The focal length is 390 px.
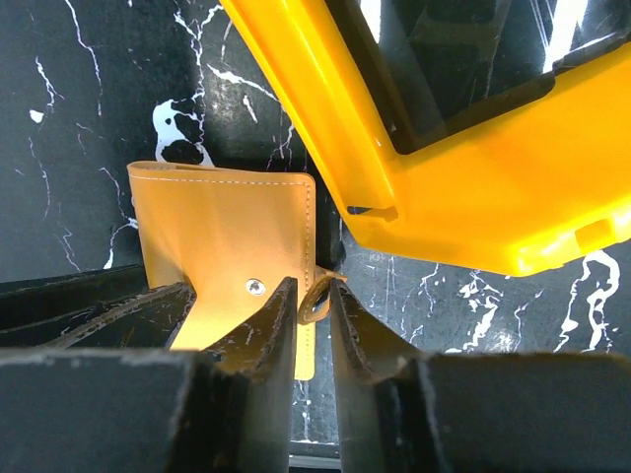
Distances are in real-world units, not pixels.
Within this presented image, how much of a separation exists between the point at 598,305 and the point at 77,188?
0.805ft

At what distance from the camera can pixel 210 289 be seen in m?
0.17

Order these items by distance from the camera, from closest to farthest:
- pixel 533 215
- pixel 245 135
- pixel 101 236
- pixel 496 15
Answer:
pixel 533 215, pixel 496 15, pixel 245 135, pixel 101 236

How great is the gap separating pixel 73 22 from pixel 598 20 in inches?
7.29

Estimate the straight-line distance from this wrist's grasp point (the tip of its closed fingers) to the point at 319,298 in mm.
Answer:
14

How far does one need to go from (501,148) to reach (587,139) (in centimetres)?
2.5

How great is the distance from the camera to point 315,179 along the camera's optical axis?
162 millimetres

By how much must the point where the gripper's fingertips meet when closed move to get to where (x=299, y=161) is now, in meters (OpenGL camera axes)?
(-0.007, 0.052, -0.009)

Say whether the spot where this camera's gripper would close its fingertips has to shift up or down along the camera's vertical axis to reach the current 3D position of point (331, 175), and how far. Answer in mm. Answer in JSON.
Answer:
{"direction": "up", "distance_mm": 40}

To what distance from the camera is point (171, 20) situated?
0.454ft

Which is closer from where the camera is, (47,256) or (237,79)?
(237,79)

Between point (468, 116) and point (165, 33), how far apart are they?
117mm

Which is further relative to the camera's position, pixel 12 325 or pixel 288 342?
pixel 12 325

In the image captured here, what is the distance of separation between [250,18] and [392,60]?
0.06 metres

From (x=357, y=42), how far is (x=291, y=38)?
0.04 m

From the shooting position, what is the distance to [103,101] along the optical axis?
0.15m

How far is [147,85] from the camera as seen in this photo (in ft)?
0.49

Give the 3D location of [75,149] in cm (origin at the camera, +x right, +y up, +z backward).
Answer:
(-10.5, 3.9, -16.4)

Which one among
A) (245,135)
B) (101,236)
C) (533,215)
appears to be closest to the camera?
(533,215)

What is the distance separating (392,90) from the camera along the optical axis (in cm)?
14.1

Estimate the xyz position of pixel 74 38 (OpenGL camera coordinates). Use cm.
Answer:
(-9.2, 7.6, -14.4)

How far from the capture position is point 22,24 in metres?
0.14

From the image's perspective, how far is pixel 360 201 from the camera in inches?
4.89

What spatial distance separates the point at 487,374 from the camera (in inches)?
1.32

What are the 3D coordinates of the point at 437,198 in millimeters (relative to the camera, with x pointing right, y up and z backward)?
(35, 13, -115)

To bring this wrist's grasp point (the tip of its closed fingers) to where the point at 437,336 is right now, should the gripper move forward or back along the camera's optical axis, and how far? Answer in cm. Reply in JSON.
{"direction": "forward", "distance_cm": 4.5}
